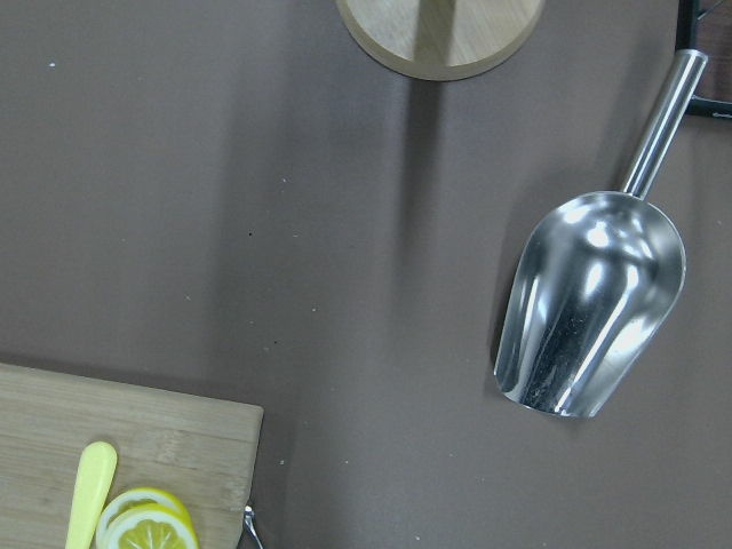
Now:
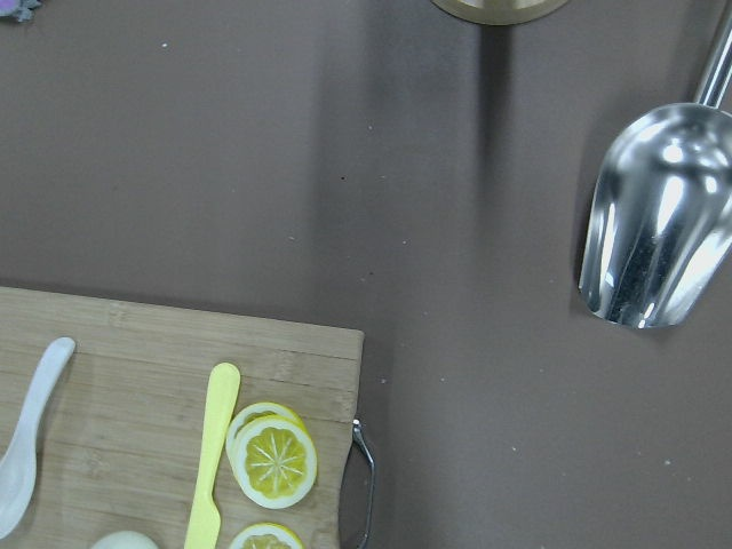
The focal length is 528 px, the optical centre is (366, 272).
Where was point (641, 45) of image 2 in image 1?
[573, 116]
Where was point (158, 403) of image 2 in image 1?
[19, 483]
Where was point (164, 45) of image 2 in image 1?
[51, 65]
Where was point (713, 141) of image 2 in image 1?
[637, 230]
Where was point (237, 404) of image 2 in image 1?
[112, 488]
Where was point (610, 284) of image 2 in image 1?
[526, 366]
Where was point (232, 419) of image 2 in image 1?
[106, 505]
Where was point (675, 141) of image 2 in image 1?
[600, 224]
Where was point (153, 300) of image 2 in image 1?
[23, 359]
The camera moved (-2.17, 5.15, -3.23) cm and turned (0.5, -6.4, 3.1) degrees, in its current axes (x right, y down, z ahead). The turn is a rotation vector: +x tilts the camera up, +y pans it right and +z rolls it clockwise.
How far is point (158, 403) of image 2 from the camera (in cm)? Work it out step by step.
Same point in image 1: (19, 483)
Lens distortion: small
Without the rotation = (19, 483) rotated by (-0.5, 6.4, -3.1) degrees = (108, 491)
Shift in y = 491 - 403 = 88 px
Pixels from centre = 491 - 272 = 219 px
Depth = (focal length * move down - pixels from centre * move ahead) / shift = (528 * 5.15 - 219 * (-3.23)) / 88 = (2719.2 - (-707.37)) / 88 = 3426.57 / 88 = 38.9 cm
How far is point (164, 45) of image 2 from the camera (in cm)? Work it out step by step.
Same point in image 1: (51, 65)
Lens distortion: small
Without the rotation = (51, 65) rotated by (-0.5, 6.4, -3.1) degrees = (117, 97)
Shift in y = 97 - 45 = 52 px
Pixels from centre = 97 - 272 = -175 px
Depth = (focal length * move down - pixels from centre * move ahead) / shift = (528 * 5.15 - (-175) * (-3.23)) / 52 = (2719.2 - 565.25) / 52 = 2153.95 / 52 = 41.4 cm
